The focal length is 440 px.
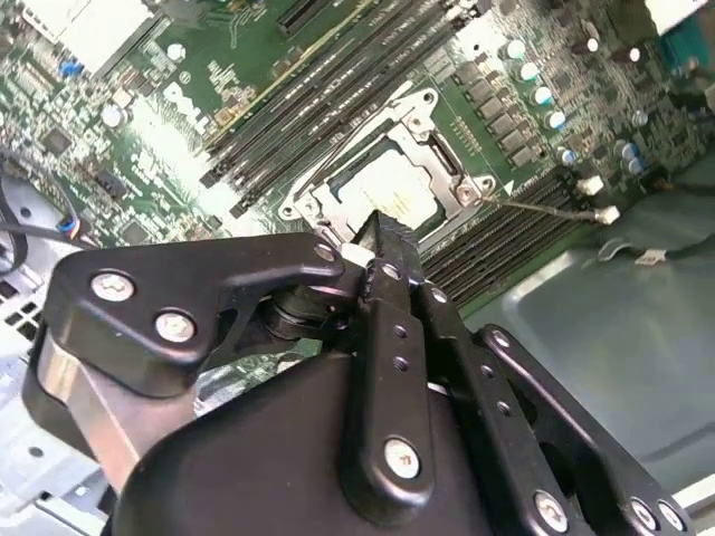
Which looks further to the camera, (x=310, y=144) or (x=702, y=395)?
(x=310, y=144)

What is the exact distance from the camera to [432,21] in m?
0.209

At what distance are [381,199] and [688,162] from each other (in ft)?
0.567

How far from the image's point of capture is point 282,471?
62mm

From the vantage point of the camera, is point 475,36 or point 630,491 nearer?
point 630,491

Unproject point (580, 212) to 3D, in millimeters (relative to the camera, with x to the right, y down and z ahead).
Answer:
(125, -29, 245)

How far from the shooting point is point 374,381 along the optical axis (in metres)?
0.077

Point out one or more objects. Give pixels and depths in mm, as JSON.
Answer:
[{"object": "socket", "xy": [384, 168], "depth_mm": 230}, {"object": "cpu", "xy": [384, 192], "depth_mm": 235}]

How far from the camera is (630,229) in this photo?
0.790 ft

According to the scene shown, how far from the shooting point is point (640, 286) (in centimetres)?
21.0

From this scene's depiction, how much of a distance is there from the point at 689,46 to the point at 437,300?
19.7cm

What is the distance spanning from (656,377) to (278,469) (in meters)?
0.165

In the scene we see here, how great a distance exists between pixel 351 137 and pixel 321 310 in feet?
0.456

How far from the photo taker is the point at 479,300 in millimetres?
270

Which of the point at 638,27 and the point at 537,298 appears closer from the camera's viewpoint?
the point at 638,27

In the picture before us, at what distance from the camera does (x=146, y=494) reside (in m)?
0.052

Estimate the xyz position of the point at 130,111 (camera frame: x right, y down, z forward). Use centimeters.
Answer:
(-11.4, -7.8, 22.2)

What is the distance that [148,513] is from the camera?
5.0 centimetres
